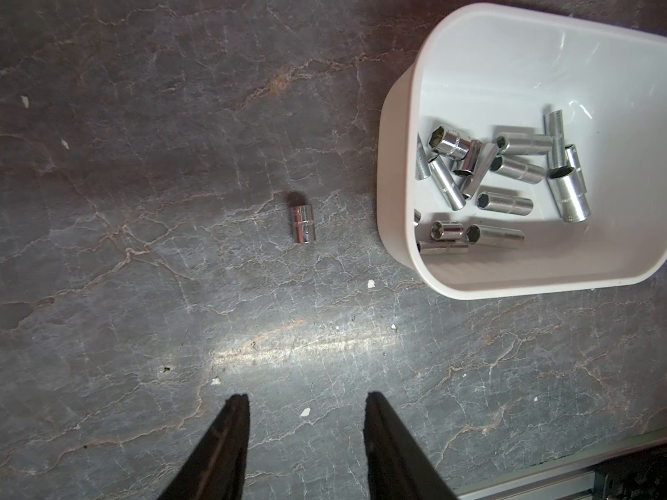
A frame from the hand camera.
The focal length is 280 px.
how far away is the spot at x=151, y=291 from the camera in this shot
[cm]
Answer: ~18.8 centimetres
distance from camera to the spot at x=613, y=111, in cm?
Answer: ~27.5 centimetres
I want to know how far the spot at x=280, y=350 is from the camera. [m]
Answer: ~0.225 metres
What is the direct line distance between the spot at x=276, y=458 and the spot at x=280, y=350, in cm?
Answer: ~9.1 centimetres
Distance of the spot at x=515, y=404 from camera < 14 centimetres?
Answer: No
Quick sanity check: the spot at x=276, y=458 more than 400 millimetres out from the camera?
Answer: No
